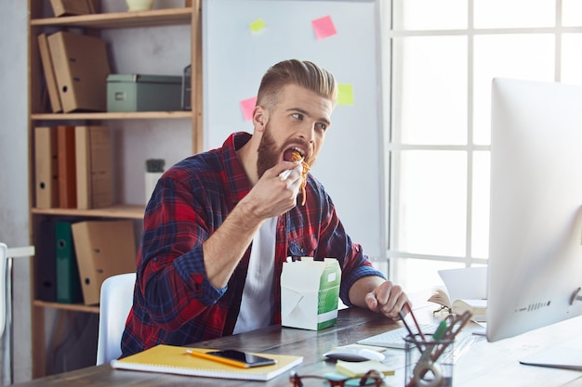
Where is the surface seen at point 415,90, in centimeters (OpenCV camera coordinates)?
(51, -42, 329)

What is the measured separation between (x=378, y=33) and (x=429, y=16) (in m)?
0.31

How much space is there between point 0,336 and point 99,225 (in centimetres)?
92

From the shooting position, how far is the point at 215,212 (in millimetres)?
1941

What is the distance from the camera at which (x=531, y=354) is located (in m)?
1.61

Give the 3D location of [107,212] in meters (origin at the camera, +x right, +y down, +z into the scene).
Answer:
(-0.81, 0.08, 3.55)

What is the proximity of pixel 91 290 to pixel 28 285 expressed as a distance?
0.39 m

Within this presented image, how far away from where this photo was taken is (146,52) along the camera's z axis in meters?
3.72

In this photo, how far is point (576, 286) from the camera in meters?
1.49

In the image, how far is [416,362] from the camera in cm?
119

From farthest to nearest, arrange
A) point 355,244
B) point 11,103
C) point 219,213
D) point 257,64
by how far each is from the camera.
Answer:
1. point 11,103
2. point 257,64
3. point 355,244
4. point 219,213

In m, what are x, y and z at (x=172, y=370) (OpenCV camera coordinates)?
(-0.20, 0.31, 1.38)

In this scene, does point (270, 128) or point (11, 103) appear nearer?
point (270, 128)

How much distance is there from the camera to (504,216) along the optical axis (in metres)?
1.29

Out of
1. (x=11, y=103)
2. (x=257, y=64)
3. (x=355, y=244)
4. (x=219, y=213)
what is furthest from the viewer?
(x=11, y=103)

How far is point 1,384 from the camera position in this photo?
9.99 feet

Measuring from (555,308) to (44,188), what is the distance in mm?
2765

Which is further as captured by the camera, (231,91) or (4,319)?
(231,91)

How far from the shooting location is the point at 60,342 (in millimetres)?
3861

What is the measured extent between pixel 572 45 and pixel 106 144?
205cm

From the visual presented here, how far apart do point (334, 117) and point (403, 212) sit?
53cm

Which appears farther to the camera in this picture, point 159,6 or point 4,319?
point 159,6

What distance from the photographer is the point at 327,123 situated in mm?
2211
